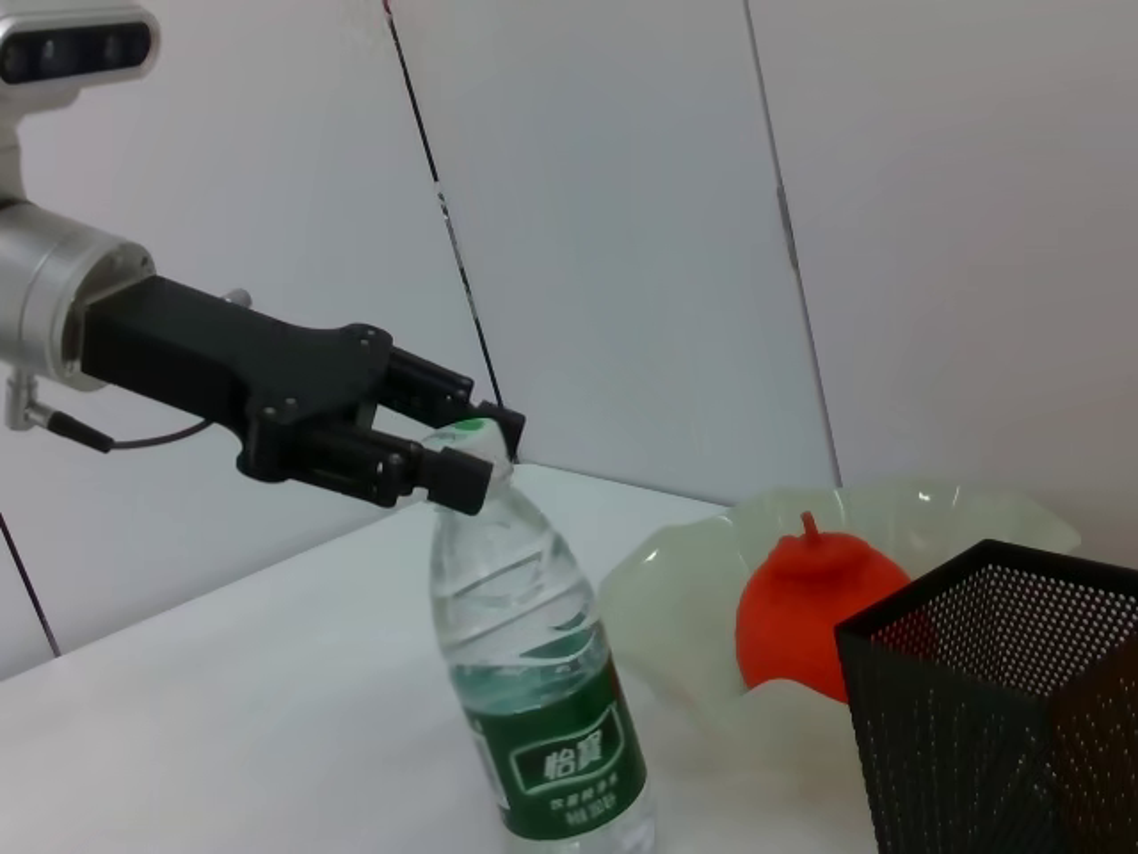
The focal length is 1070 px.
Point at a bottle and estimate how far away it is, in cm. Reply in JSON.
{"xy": [536, 684], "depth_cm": 37.8}
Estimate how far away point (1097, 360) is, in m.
0.482
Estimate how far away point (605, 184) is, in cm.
72.9
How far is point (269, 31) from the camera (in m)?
0.835
